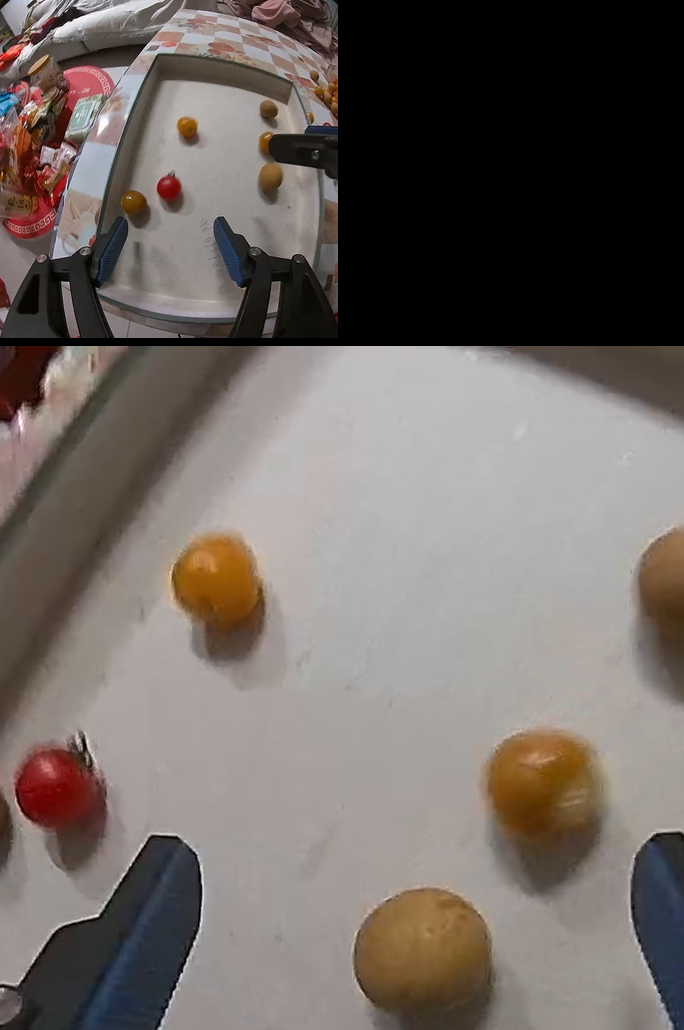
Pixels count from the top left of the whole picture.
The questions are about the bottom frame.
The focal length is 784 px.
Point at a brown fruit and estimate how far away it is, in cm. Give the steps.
Position in the image: (424, 948)
Endpoints: (353, 961), (492, 945)
Apparent span = sqrt((492 - 353)^2 + (961 - 945)^2) = 140 px
True span: about 2.7 cm
Depth = focal length * true span / apparent span = 784 * 2.7 / 140 = 15.1 cm
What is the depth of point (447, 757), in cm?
17.0
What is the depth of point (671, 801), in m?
0.156
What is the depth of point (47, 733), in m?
0.201
